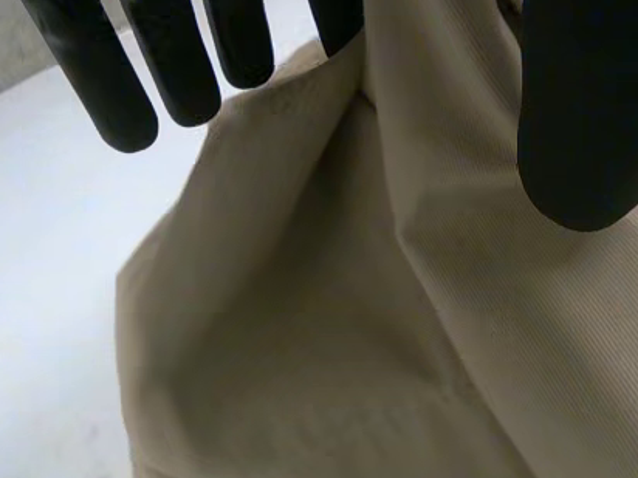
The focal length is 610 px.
<question>i need the depth for the point at column 90, row 260</question>
<answer>roughly 34 cm</answer>
<question>i need the depth for the point at column 102, row 351</question>
<answer>roughly 28 cm</answer>
<question>i need the depth for the point at column 68, row 249</question>
<answer>roughly 36 cm</answer>
<question>i need the depth for the point at column 113, row 446</question>
<answer>roughly 23 cm</answer>
